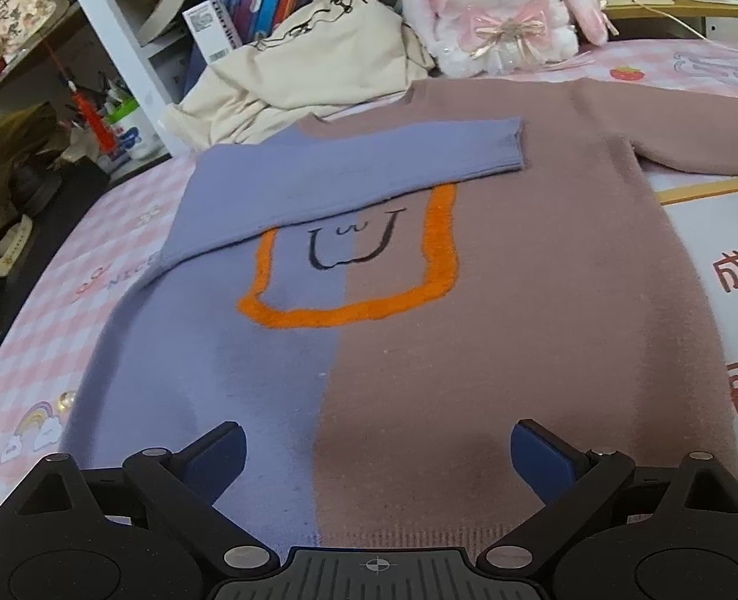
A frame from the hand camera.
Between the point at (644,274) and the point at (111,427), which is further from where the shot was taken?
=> The point at (111,427).
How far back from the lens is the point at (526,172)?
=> 10.7 inches.
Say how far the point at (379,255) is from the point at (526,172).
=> 4.4 inches.
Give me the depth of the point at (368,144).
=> 14.1 inches.
